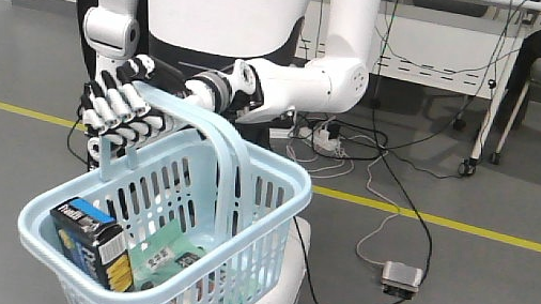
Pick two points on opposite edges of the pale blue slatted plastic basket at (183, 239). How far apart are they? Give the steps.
Real size: about 26.1 cm
Endpoints: (101, 165), (253, 303)
Apparent size = sqrt((253 - 101)^2 + (303 - 165)^2) = 205 px
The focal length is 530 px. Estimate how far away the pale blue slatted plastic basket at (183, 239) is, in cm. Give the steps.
Distance from the camera = focal length * real size / apparent size = 530 * 26.1 / 205 = 67.5 cm
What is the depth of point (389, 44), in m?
2.365
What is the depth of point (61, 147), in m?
2.281
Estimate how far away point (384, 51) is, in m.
2.387
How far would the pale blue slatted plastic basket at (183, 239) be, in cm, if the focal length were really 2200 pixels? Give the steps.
Distance from the camera = focal length * real size / apparent size = 2200 * 26.1 / 205 = 280.1 cm
